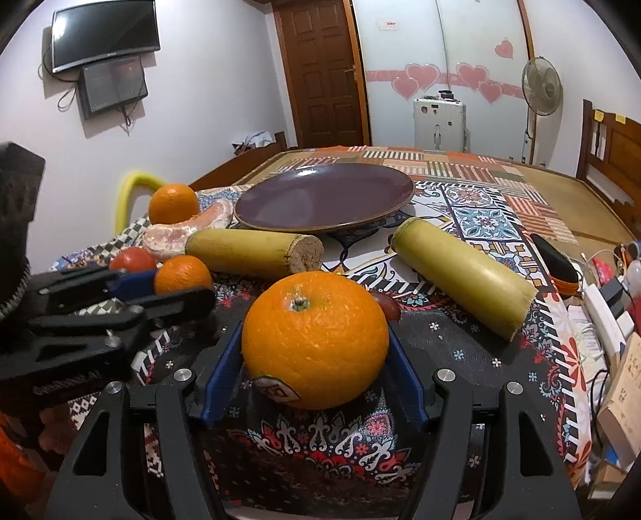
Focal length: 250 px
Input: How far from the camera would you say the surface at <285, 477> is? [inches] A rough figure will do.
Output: 4in
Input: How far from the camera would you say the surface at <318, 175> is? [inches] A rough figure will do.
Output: 13in
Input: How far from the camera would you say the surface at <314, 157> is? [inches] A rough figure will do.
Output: 46in
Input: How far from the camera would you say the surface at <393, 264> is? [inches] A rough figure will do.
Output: 7in
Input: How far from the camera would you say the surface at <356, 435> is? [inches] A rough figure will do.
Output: 3in
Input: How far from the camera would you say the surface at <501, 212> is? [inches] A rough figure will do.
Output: 9in
